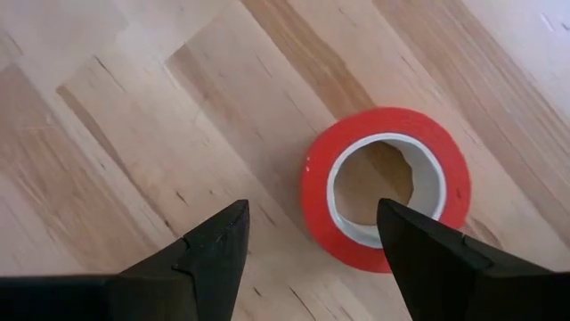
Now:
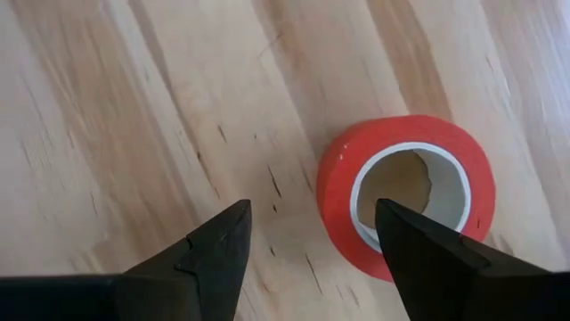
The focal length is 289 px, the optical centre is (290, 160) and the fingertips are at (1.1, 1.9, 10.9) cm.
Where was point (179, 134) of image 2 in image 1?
[144, 209]
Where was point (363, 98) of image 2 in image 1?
[297, 128]
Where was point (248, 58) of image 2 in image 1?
[185, 125]
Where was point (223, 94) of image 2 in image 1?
[172, 162]
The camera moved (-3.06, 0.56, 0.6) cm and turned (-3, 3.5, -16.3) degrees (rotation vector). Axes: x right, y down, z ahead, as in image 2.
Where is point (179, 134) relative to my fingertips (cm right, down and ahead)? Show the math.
Same point in image 1: (144, 209)
Lens distortion: small
Corrected for the turn = (144, 209) rotated by (3, -3.5, 16.3) degrees = (116, 149)
Shift in x = 116 - 179 = -63 px
Pixels from centre = 116 - 290 = -174 px
Depth = (focal length * move right - pixels from centre * move ahead) / shift = (289 * (-3.06) - (-174) * 0.6) / (-63) = (-884.34 - (-104.4)) / (-63) = -779.94 / (-63) = 12.4 cm
Right of the camera = (x - centre x) * depth / focal length = (179 - 290) * 12.4 / 289 = -4.8 cm
Down from the camera = (y - centre y) * depth / focal length = (134 - 160) * 12.4 / 289 = -1.1 cm
Offset = (right, down, depth) - fingertips = (-4.8, -1.1, 12.4) - (1.1, 1.9, 10.9) = (-5.9, -3.0, 1.5) cm
Between the fingers? no
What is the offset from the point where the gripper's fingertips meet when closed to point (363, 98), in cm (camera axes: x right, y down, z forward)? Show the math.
Same point in image 1: (297, 128)
Lens distortion: small
Corrected for the turn = (297, 128) rotated by (3, -3.5, 16.3) degrees = (290, 114)
Shift in x = 290 - 363 = -73 px
Pixels from centre = 290 - 290 = 0 px
Depth = (focal length * move right - pixels from centre * move ahead) / shift = (289 * (-3.06) - 0 * 0.6) / (-73) = (-884.34 - 0) / (-73) = -884.34 / (-73) = 12.1 cm
Right of the camera = (x - centre x) * depth / focal length = (363 - 290) * 12.1 / 289 = 3.1 cm
Down from the camera = (y - centre y) * depth / focal length = (98 - 160) * 12.1 / 289 = -2.6 cm
Offset = (right, down, depth) - fingertips = (3.1, -2.6, 12.1) - (1.1, 1.9, 10.9) = (2.0, -4.5, 1.2) cm
Between the fingers? no
